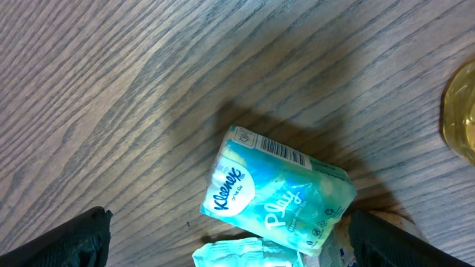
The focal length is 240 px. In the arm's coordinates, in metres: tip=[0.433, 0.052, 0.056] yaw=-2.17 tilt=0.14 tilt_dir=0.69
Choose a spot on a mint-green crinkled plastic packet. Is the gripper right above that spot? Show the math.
Mint-green crinkled plastic packet: pixel (279, 193)
Going straight down, the gripper lands at: (242, 182)
Gap right in the picture ≈ 0.018 m
Gap up in the picture ≈ -0.005 m
Picture right, in the arm's axes = (cos(yaw), sin(yaw)) = (cos(-2.17), sin(-2.17)) = (-0.564, -0.826)
Picture up, in the arm's axes = (-sin(yaw), cos(yaw)) = (0.826, -0.564)
Move = gap right * picture right + gap up * picture up = 0.018 * (-0.564, -0.826) + (-0.005) * (0.826, -0.564) = (-0.014, -0.012) m
Goal = tip + move = (0.433, 0.052) + (-0.014, -0.012) = (0.419, 0.040) m
Distance to move = sqrt((-0.014)^2 + (-0.012)^2) = 0.018 m
Lined up (within 0.02 m)? 0.018 < 0.02, so yes
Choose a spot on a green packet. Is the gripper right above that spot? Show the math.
Green packet: pixel (253, 251)
Going straight down, the gripper lands at: (242, 182)
Gap right in the picture ≈ 0.005 m
Gap up in the picture ≈ -0.086 m
Picture right, in the arm's axes = (cos(yaw), sin(yaw)) = (cos(-2.17), sin(-2.17)) = (-0.564, -0.826)
Picture up, in the arm's axes = (-sin(yaw), cos(yaw)) = (0.826, -0.564)
Move = gap right * picture right + gap up * picture up = 0.005 * (-0.564, -0.826) + (-0.086) * (0.826, -0.564) = (-0.074, 0.044) m
Goal = tip + move = (0.433, 0.052) + (-0.074, 0.044) = (0.359, 0.096) m
Distance to move = sqrt((-0.074)^2 + 0.044^2) = 0.086 m
Lined up (within 0.02 m)? 0.086 >= 0.02, so no
